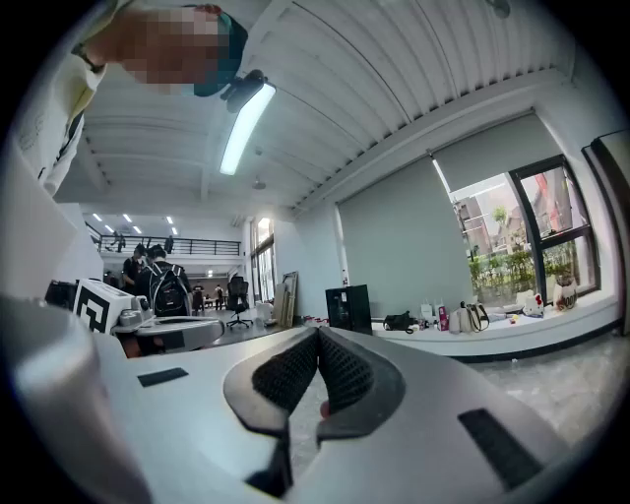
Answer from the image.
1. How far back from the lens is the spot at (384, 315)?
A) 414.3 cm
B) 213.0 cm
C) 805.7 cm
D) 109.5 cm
B
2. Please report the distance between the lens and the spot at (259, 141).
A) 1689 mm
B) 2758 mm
A
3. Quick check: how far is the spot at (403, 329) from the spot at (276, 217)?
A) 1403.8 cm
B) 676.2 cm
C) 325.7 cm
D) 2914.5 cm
C
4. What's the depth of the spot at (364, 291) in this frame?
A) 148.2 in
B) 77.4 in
B
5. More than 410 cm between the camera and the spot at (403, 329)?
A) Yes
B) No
B
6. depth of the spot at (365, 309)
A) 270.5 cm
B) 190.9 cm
B
